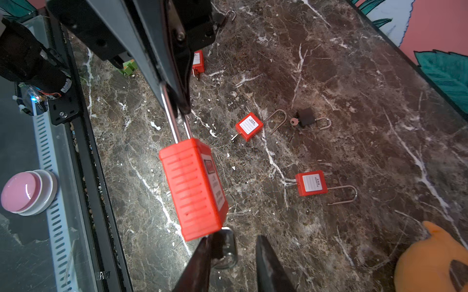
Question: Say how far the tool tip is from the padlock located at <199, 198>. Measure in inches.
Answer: 1.4 inches.

